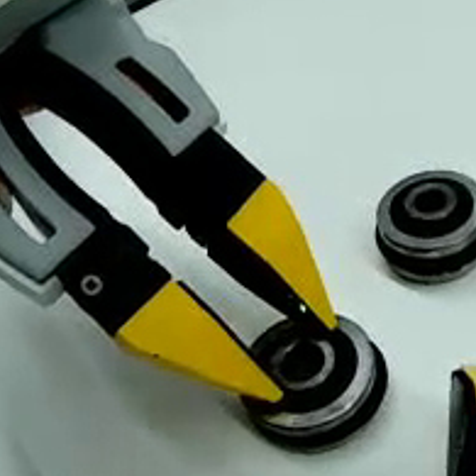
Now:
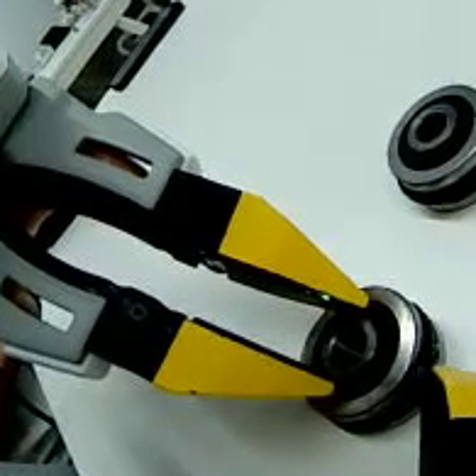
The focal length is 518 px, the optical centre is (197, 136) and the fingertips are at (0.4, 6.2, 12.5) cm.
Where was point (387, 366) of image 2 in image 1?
[338, 391]
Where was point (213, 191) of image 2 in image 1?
[238, 165]
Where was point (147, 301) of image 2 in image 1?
[138, 246]
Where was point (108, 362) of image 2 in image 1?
[64, 291]
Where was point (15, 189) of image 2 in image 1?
[31, 75]
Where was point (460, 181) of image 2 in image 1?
[439, 259]
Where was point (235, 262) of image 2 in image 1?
[235, 240]
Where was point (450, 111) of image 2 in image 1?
[451, 194]
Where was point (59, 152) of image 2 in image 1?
[98, 59]
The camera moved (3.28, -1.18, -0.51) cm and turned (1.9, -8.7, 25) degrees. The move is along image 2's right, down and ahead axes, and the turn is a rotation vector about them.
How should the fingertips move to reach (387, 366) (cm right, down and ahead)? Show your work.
Match in image 1: (338, 391)
Lens distortion: large, but it mostly cancels out here
Without the rotation = (338, 391) rotated by (-1.9, 8.7, -25) degrees = (537, 322)
Disparity in x = 537 - 387 = 150 px
Pixels from centre = 537 - 197 = 340 px
Depth = (focal length * move right - pixels from centre * move ahead) / disparity = (518 * 3.28 - 340 * (-0.51)) / 150 = (1699.04 - (-173.4)) / 150 = 1872.44 / 150 = 12.5 cm
Right of the camera ~ 5.2 cm
Down from the camera ~ 6.3 cm
Offset = (right, down, depth) - fingertips = (5.2, 6.3, 12.5) - (0.4, 6.2, 12.5) = (4.8, 0.1, 0.0) cm
Between the fingers? maybe
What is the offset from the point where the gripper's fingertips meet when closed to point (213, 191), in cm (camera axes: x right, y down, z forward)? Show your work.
Match in image 1: (238, 165)
Lens distortion: small
Without the rotation = (238, 165) rotated by (-1.9, 8.7, -25) degrees = (329, 145)
Disparity in x = 329 - 213 = 116 px
Pixels from centre = 329 - 197 = 132 px
Depth = (focal length * move right - pixels from centre * move ahead) / disparity = (518 * 3.28 - 132 * (-0.51)) / 116 = (1699.04 - (-67.32)) / 116 = 1766.36 / 116 = 15.2 cm
Right of the camera = (x - centre x) * depth / focal length = (213 - 197) * 15.2 / 518 = 0.5 cm
Down from the camera = (y - centre y) * depth / focal length = (191 - 136) * 15.2 / 518 = 1.6 cm
Offset = (right, down, depth) - fingertips = (0.5, 1.6, 15.2) - (0.4, 6.2, 12.5) = (0.1, -4.6, 2.7) cm
Between the fingers? no
